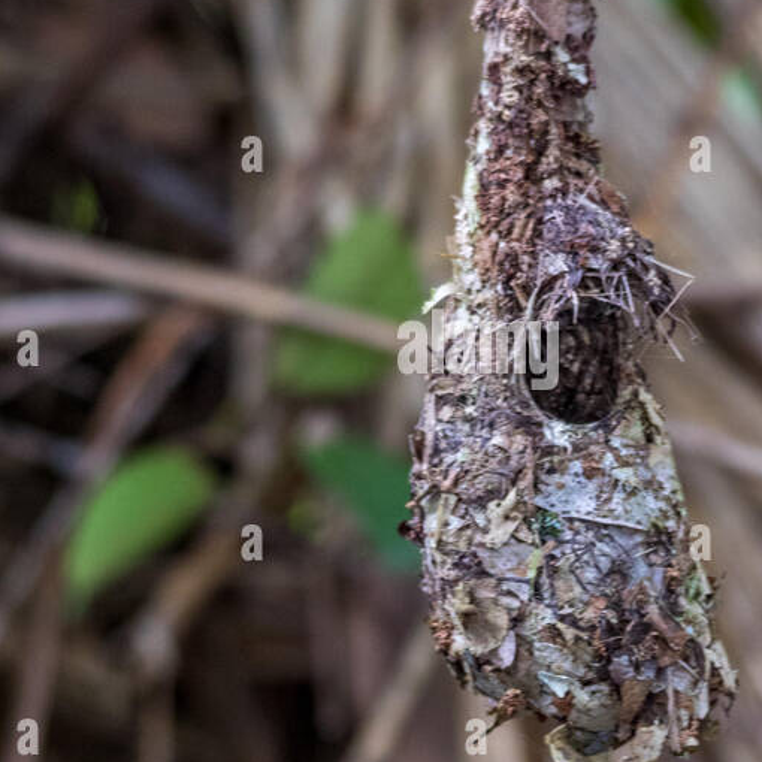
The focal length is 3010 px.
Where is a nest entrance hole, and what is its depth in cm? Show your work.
Location: (580, 366)
Opposite edges: (562, 419), (601, 302)
Span in pixels = √((601 − 562)² + (419 − 302)²) = 123 px
Real span ≈ 3.5 cm
Distance from the camera = focal length × real span / span in pixels = 3010 × 3.5 / 123 = 85.7 cm
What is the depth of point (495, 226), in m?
0.849
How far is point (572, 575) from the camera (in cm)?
85.9
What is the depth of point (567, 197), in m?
0.836
